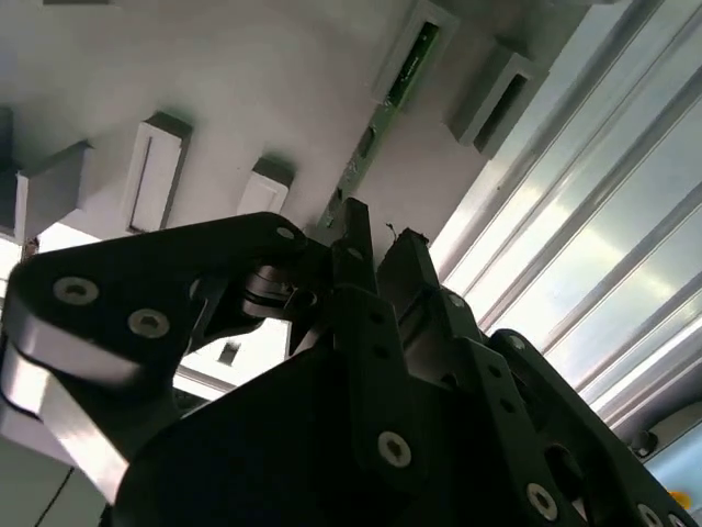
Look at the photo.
Query: Which is nearer in depth, pixel column 285, row 467 or pixel column 538, row 395?
Result: Pixel column 285, row 467
Query: Distance of pixel column 477, row 105 from the lens? (in inches)
Result: 6.2 in
Query: Pixel column 124, row 326 and pixel column 525, row 397: how much farther off is the second one? (in inches)
Result: 1.5 in
Query: Please determine how far apart pixel column 538, row 395 and pixel column 477, row 105 are. (in inches)
Result: 4.1 in
Query: How far off is pixel column 46, row 223 from whoever took this picture? (in inches)
Result: 7.2 in
